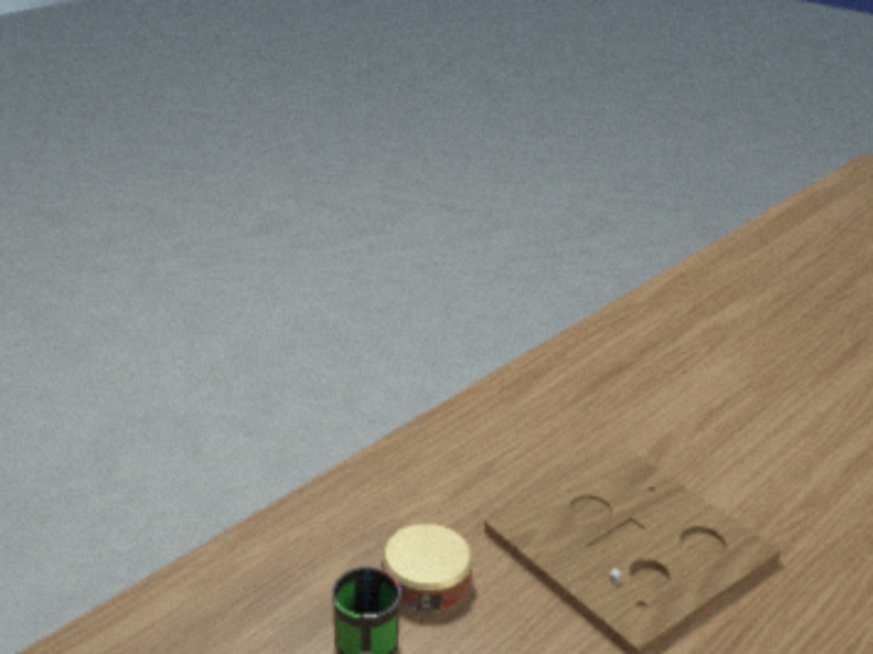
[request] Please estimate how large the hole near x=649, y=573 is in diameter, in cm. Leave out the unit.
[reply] 3.8
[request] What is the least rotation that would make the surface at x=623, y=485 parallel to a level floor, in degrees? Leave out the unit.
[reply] 0
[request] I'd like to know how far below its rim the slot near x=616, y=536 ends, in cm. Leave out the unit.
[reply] 0.4
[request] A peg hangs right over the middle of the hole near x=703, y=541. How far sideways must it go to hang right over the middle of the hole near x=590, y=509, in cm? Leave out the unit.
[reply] 11.1
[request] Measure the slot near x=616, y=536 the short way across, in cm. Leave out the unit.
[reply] 2.0
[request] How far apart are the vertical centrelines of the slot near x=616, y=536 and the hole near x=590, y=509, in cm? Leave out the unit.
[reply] 4.3
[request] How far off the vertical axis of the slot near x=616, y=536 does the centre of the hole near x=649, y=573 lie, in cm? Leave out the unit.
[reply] 5.4
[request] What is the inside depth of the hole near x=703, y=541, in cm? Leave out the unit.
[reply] 0.7
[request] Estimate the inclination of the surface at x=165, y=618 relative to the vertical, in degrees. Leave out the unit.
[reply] 90
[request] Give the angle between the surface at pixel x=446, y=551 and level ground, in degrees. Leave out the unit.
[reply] 0
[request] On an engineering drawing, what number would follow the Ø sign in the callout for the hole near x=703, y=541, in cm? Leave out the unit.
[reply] 4.5
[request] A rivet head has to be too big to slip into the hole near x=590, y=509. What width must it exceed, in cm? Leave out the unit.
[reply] 4.3
